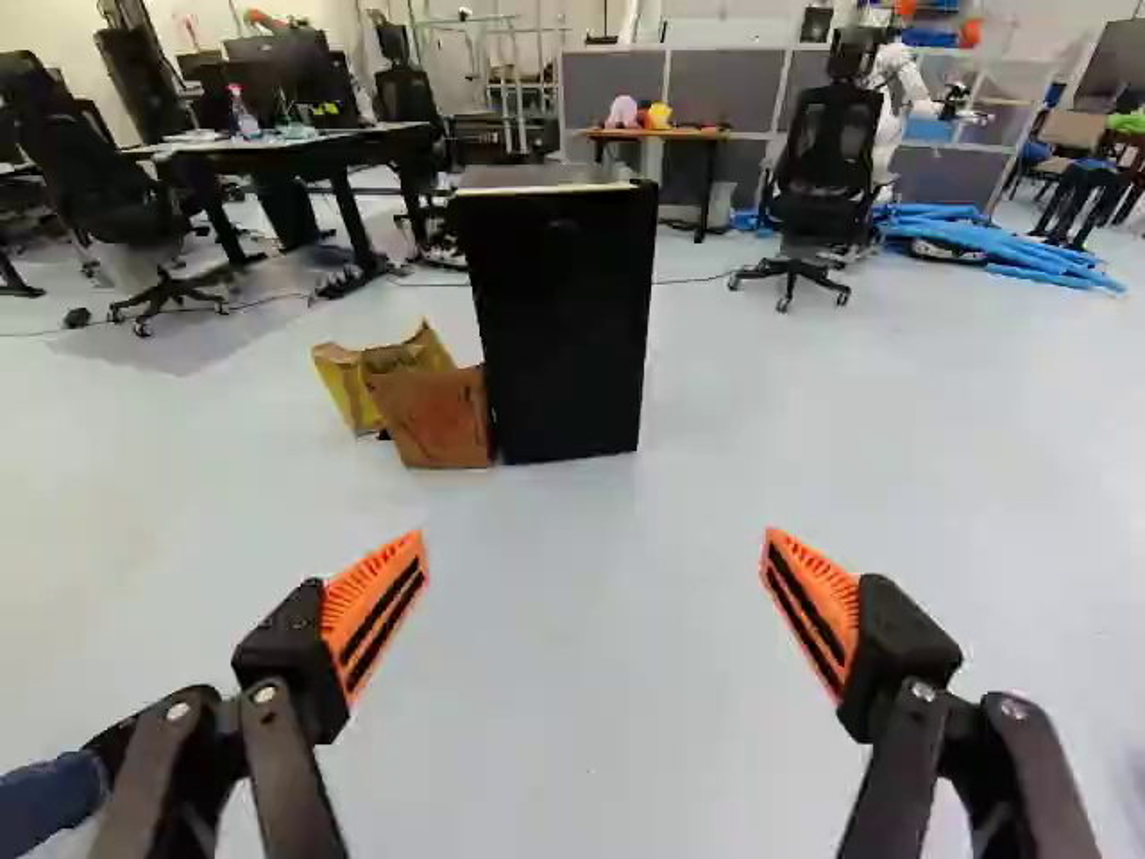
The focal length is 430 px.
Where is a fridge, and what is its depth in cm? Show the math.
Location: (564, 333)
Opposite edges: (554, 186), (567, 459)
Size in pixels = √((567 - 554)² + (459 - 186)²) = 273 px
Real size ≈ 75.5 cm
Depth = focal length · real size / size in pixels = 430 · 75.5 / 273 = 118.9 cm
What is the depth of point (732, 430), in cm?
150.3
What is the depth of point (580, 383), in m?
1.218
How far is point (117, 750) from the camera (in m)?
0.709
